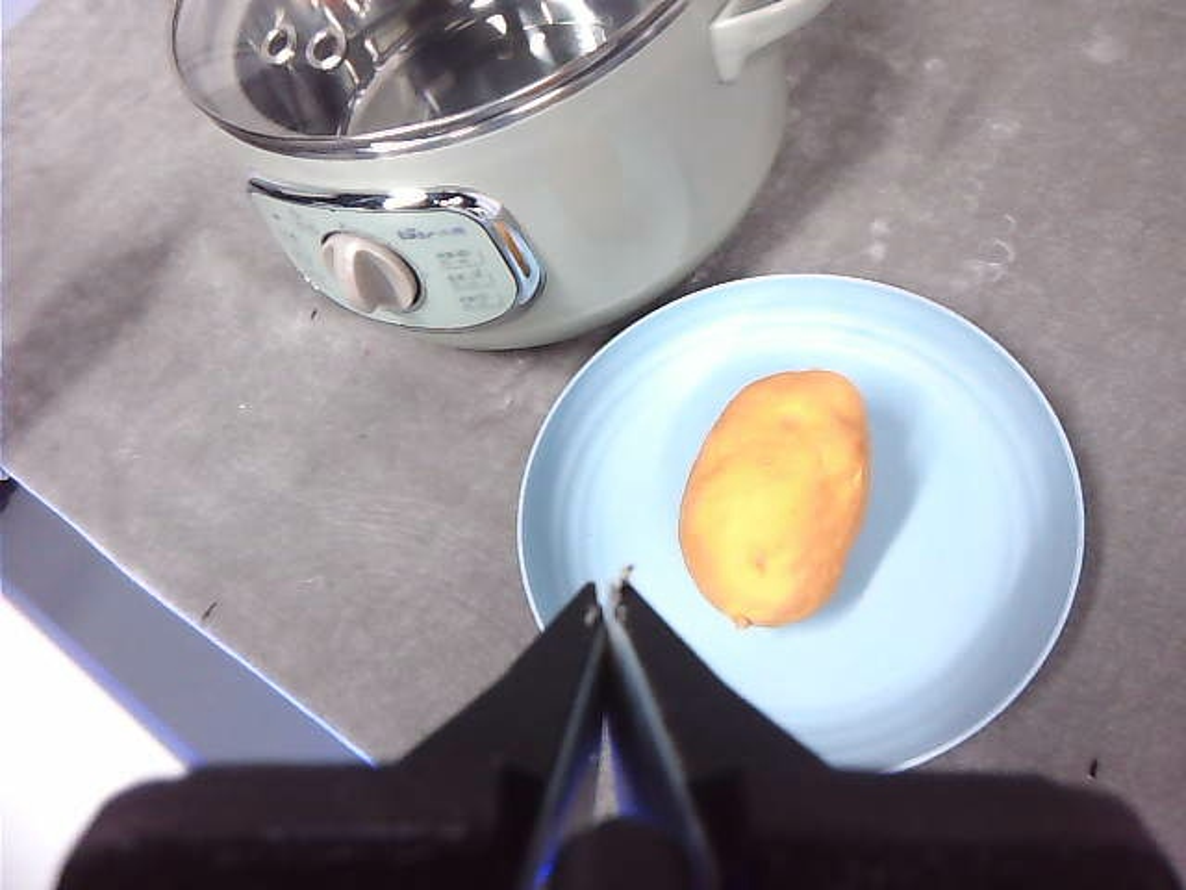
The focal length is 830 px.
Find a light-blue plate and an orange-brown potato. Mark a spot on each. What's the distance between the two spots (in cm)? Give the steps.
Light-blue plate: pixel (983, 612), depth ≈ 28.9 cm
Orange-brown potato: pixel (777, 494), depth ≈ 26.9 cm
Offset in the image plane ≈ 8.5 cm
Depth offset = 28.9 - 26.9 = 2.0 cm
Straight-line distance = √(offset in the image plane² + depth offset²) = √(8.5² + 2.0²) = 8.7 cm
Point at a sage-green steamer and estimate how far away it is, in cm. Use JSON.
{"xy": [612, 206], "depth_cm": 31.4}
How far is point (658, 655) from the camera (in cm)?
10.4
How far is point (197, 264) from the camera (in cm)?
48.8
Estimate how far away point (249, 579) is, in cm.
37.6
